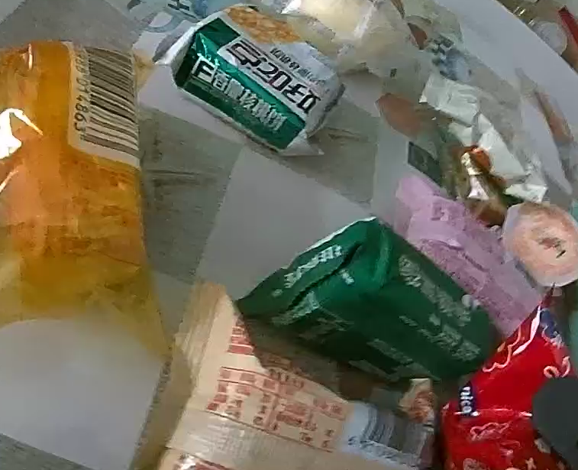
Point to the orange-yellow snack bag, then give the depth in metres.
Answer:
(56, 194), 0.099 metres

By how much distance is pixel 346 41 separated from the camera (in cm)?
22.0

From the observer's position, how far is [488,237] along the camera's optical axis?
0.186m

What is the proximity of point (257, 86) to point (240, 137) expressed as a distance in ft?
0.084

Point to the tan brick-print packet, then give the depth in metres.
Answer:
[277, 423], 0.106 metres

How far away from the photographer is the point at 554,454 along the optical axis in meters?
0.106

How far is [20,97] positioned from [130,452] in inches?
4.14

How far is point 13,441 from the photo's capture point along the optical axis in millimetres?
107

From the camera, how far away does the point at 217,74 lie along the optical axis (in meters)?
0.175

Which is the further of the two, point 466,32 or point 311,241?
point 466,32

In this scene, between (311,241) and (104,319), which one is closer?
(104,319)

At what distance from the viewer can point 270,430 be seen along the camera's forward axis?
105 mm

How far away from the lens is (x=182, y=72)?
0.583 feet

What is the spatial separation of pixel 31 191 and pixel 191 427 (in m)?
0.070

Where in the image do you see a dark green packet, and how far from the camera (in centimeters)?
(369, 301), 13.2 centimeters

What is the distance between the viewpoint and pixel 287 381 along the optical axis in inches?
4.36

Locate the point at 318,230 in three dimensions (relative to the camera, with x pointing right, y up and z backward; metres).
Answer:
(0.012, 0.002, -0.188)

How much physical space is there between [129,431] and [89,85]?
0.100m

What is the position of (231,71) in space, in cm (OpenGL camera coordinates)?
(-1.9, 6.3, -17.2)

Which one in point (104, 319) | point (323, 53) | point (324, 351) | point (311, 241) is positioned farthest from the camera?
point (323, 53)
